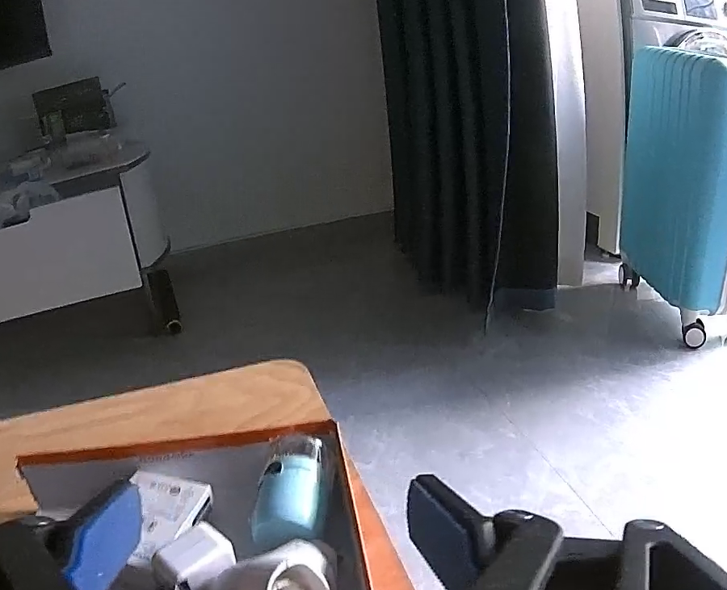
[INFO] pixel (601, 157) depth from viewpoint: 5.1 ft
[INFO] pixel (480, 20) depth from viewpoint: 3.6 ft
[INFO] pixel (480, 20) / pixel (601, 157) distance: 2.1 ft
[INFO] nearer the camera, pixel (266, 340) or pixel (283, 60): Pixel (266, 340)
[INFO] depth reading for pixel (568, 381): 3.7 ft
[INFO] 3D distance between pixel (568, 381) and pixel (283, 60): 3.6 ft
